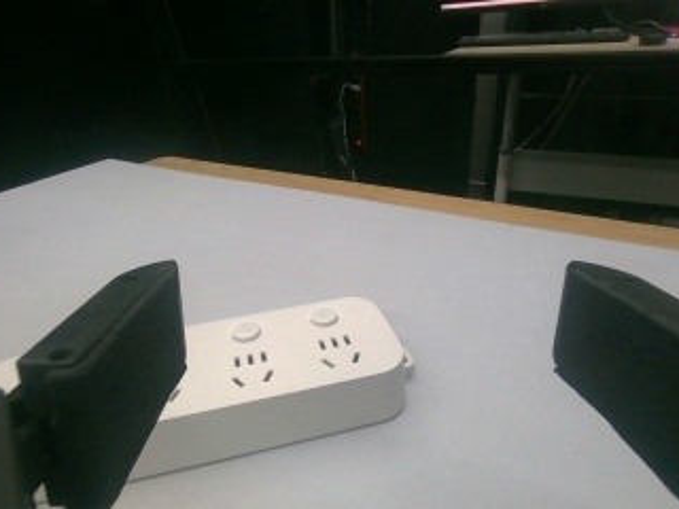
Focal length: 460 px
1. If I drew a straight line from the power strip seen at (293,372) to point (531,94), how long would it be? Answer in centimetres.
approx 193.7 cm
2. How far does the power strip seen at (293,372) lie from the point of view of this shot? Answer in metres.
0.214 m, roughly.
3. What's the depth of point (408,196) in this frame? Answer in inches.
About 21.6 in.
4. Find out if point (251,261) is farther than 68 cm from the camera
nope
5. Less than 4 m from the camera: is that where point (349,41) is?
yep
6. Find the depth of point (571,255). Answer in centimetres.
I'd say 37.7 cm.
